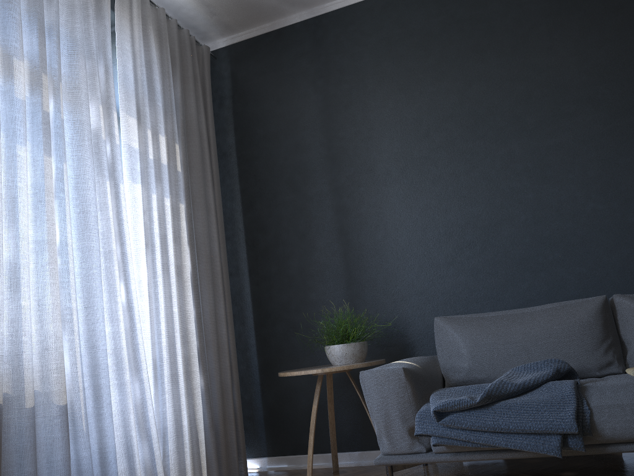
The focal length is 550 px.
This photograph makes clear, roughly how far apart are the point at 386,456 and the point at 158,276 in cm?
136

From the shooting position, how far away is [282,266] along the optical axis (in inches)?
143

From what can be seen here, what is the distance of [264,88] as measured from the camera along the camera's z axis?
385cm

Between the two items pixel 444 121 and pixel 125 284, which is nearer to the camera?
pixel 125 284

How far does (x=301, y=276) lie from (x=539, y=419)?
1.82m

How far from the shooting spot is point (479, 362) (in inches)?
108

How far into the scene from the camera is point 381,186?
11.4ft

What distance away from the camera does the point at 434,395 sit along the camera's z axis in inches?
93.8

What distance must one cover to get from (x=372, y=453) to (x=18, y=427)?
2.04 meters

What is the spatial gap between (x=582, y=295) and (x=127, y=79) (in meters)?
2.68

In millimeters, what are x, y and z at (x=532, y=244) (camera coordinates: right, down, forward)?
(1220, -13, 3113)

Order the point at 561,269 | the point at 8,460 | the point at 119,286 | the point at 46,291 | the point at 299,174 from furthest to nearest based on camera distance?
the point at 299,174, the point at 561,269, the point at 119,286, the point at 46,291, the point at 8,460

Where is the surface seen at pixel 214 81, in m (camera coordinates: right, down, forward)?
(-0.75, -1.20, 4.00)

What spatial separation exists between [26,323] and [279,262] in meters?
1.88

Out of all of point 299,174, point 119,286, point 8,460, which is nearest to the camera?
point 8,460

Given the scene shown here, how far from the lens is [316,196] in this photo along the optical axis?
3606 mm

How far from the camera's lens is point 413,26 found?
3.53 m

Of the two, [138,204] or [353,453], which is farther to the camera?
[353,453]

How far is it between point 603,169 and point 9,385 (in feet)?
9.89

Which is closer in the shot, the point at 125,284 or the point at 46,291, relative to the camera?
the point at 46,291

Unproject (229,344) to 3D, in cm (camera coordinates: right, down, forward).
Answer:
(-52, 58, 327)

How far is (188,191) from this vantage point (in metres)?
3.11

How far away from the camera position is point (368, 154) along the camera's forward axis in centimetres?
352
